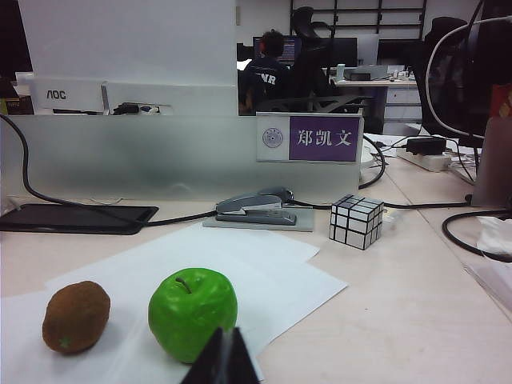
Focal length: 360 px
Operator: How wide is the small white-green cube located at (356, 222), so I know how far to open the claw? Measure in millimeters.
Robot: 80 millimeters.
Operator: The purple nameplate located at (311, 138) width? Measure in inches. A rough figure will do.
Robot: 3 inches.
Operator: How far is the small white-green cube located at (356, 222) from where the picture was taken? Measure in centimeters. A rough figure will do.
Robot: 52 centimeters.
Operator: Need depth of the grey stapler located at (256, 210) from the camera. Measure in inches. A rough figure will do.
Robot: 24 inches.
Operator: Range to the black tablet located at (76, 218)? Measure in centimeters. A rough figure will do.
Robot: 62 centimeters.
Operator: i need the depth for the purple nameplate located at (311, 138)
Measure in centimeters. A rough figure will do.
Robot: 64 centimeters.
